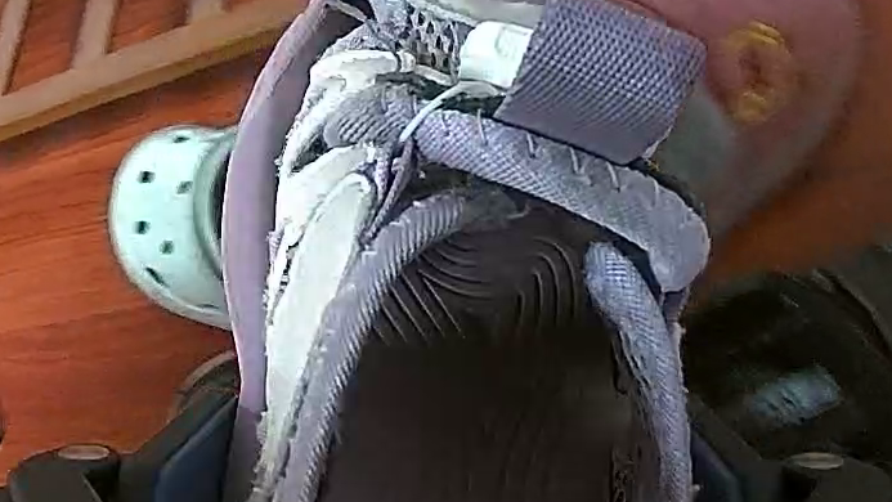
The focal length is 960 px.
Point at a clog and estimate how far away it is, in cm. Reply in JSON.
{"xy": [167, 219], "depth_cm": 38.6}
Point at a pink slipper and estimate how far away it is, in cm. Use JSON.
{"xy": [766, 77], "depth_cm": 30.9}
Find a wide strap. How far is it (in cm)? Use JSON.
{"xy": [606, 76], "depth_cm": 9.0}
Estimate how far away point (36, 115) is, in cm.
43.8
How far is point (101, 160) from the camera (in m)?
0.48
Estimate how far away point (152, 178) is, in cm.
39.9
